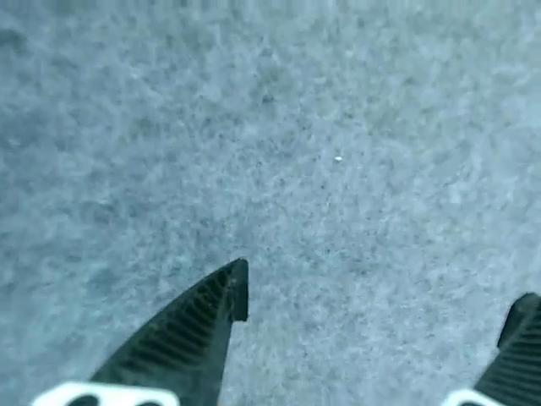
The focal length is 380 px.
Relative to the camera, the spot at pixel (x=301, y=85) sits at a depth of 0.128 meters.
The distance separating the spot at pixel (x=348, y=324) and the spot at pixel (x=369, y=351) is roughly 0.013 meters.
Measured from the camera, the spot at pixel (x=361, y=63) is 0.131 meters away.
